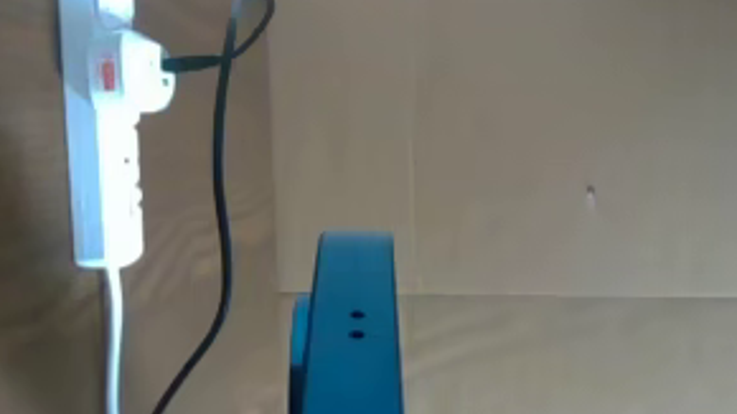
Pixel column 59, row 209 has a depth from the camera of 52 centimeters.
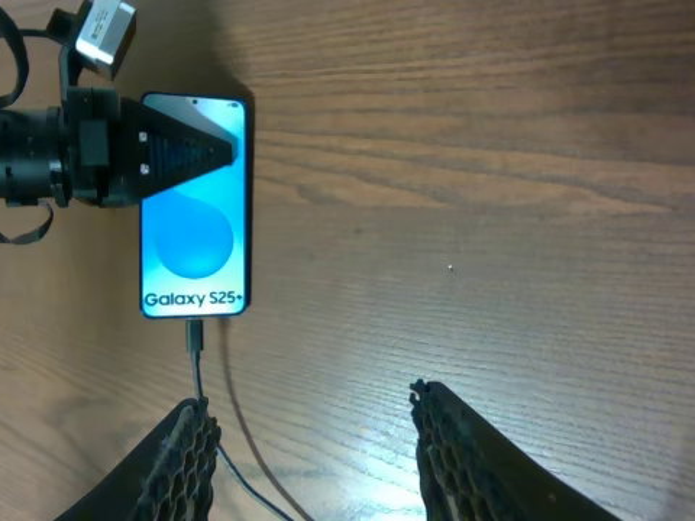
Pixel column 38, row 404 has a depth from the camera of 44 centimeters.
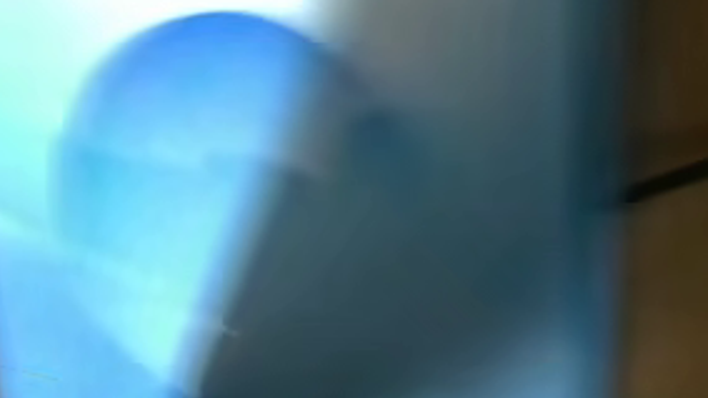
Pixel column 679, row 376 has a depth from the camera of 29 centimeters.
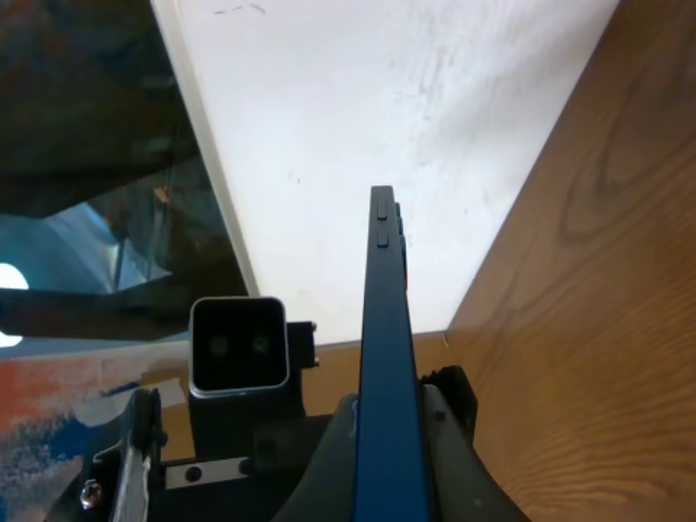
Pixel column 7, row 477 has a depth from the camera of 83 centimeters.
